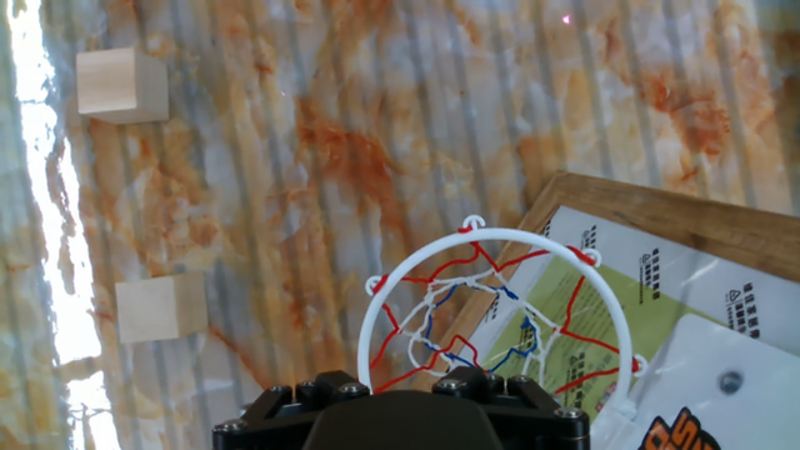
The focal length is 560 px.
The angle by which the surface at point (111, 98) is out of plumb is 84 degrees.
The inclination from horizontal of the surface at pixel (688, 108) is 0 degrees.
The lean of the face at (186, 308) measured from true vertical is 2 degrees.
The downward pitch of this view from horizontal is 82 degrees.
